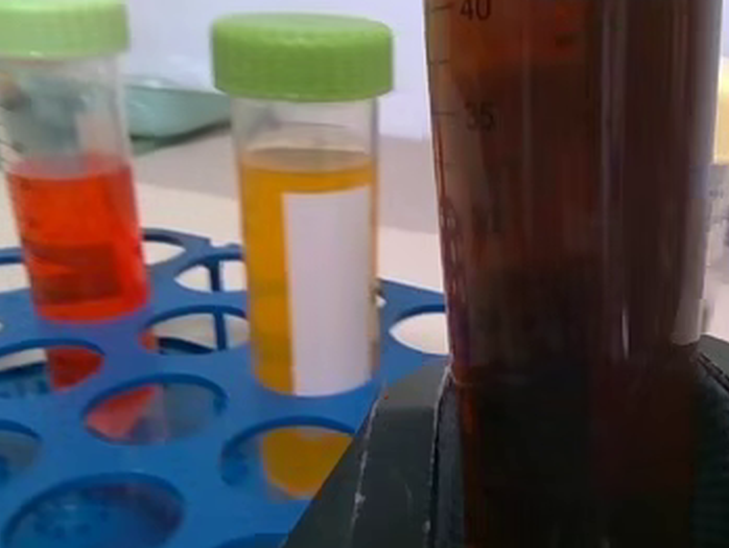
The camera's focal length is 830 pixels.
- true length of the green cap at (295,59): 3.4 centimeters
